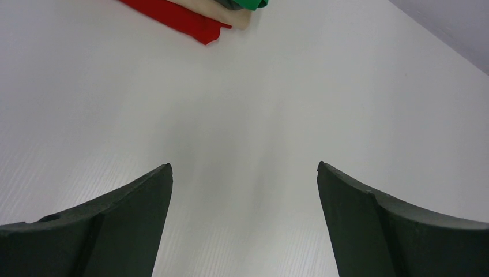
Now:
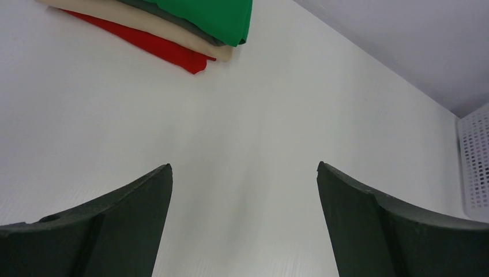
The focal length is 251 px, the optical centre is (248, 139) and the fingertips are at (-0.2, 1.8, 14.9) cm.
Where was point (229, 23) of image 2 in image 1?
out of view
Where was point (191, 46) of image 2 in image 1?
[202, 10]
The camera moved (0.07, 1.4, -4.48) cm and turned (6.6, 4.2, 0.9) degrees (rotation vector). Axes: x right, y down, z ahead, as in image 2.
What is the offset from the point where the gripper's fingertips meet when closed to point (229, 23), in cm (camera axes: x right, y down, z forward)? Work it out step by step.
In image 1: out of view, so can't triangulate
Depth by eye: about 32.5 cm
Right of the camera: about -2.6 cm
Down from the camera: about -15.2 cm
Offset = (right, down, depth) - fingertips = (-2.6, -15.2, 32.5) - (-0.2, 1.8, 14.9) = (-2.4, -17.0, 17.6) cm
Would closing now pinch that exact spot? no
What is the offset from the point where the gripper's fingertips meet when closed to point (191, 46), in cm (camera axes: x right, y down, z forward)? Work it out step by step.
In image 1: (202, 10)
Lens distortion: small
With the camera's turn undone = (202, 10) rotated by (-6.6, -4.2, -0.9) degrees = (184, 44)
Disparity in x = 184 - 191 = -7 px, too small to triangulate
Depth by eye: about 35.7 cm
Right of the camera: about -8.2 cm
Down from the camera: about -13.4 cm
Offset = (right, down, depth) - fingertips = (-8.2, -13.4, 35.7) - (-0.2, 1.8, 14.9) = (-8.0, -15.2, 20.8) cm
Would closing now pinch that exact spot? no
